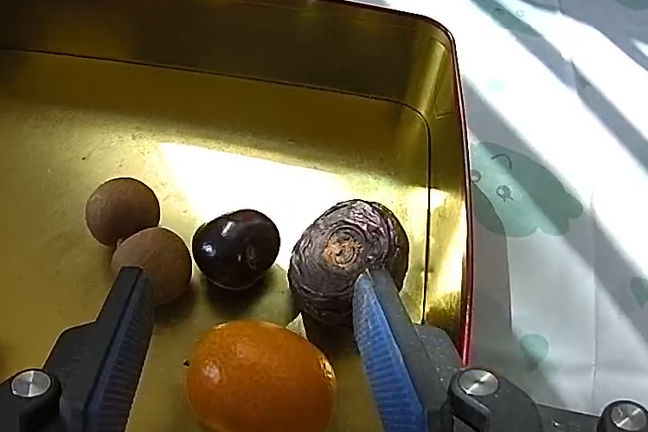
Prompt: In the picture, is moving to the gold tin tray seen at (458, 163) from the centre a move towards or away from the left edge?
Response: away from

Prompt: Is the gold tin tray seen at (458, 163) closer to the image's left edge than to its right edge?
Response: no

